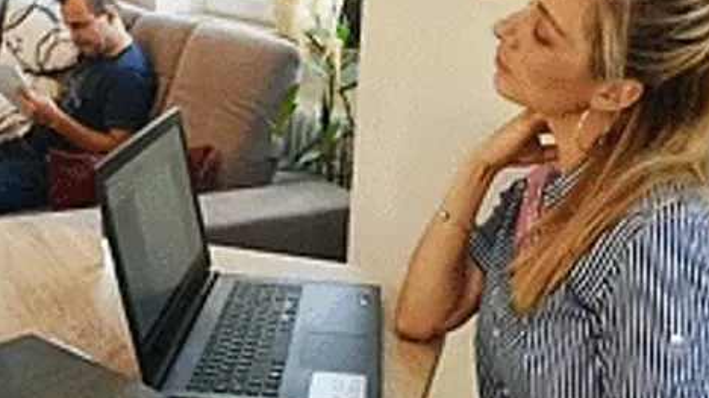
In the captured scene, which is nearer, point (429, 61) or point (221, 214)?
point (429, 61)

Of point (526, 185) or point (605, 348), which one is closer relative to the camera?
point (605, 348)

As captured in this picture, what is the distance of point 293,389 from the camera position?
1.20 metres

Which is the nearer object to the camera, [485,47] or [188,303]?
[188,303]

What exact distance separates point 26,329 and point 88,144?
1856 mm

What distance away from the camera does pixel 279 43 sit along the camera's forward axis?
303 cm

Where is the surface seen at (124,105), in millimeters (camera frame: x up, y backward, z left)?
(274, -3140, 669)

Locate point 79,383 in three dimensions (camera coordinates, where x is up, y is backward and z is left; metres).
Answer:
(-0.19, -1.10, 0.28)

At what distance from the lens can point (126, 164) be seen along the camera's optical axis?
1.22 meters

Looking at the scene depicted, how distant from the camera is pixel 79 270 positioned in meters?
1.54

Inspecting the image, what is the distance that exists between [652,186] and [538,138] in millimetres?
393

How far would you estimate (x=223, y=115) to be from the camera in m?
3.06

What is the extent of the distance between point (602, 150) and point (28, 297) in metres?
0.76

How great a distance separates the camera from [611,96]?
112 centimetres

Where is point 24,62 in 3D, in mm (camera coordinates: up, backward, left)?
(457, -3596, 1104)

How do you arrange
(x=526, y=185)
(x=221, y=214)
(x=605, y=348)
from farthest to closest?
(x=221, y=214) > (x=526, y=185) > (x=605, y=348)

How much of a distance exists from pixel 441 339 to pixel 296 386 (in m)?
0.28

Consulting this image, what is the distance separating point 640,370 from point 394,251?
0.91 m

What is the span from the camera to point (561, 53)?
3.75 feet

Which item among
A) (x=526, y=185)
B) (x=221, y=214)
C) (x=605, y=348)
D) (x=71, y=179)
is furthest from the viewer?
(x=71, y=179)

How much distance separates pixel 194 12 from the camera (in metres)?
4.07

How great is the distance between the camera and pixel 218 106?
3.09 meters

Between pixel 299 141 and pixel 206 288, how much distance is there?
5.61 feet
